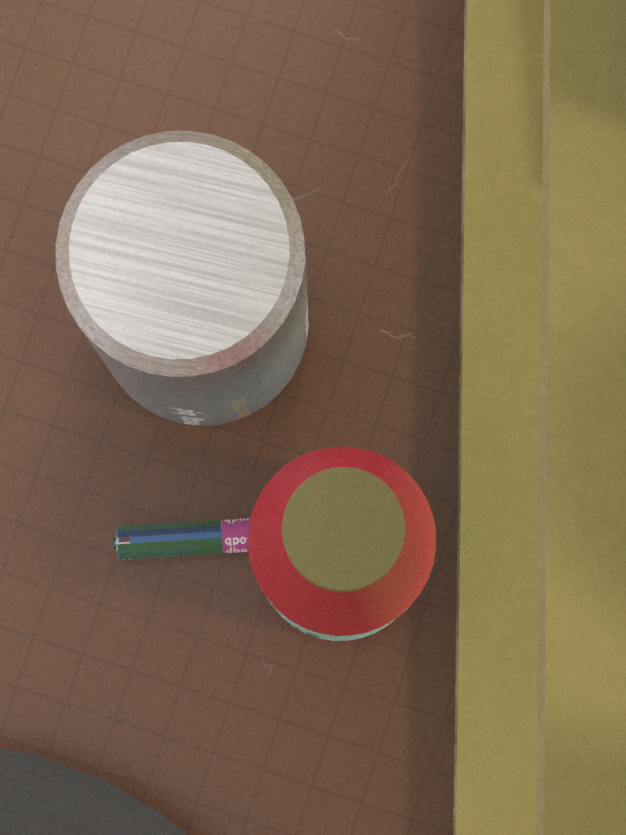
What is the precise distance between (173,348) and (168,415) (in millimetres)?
104

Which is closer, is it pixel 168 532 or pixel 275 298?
pixel 275 298

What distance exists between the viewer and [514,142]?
0.688 m

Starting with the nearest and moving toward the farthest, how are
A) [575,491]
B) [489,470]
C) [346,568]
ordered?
[575,491]
[346,568]
[489,470]

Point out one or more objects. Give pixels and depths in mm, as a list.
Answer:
- can (187, 275): 573 mm

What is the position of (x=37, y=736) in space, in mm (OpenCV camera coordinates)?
(-86, 99, 680)

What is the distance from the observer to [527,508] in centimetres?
67.4

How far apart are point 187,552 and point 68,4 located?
18.2 cm

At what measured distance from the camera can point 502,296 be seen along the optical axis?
2.237 feet

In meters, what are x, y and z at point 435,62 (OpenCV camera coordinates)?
(0.039, -0.114, 0.705)

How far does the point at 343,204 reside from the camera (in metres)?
0.700

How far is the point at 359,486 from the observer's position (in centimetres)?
53.3

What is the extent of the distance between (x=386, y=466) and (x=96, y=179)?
0.107 metres

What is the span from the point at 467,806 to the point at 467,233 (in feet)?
0.579

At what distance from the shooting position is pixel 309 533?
0.532 m

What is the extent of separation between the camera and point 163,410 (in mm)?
663

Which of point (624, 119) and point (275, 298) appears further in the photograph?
point (275, 298)

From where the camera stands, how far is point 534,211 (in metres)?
0.685
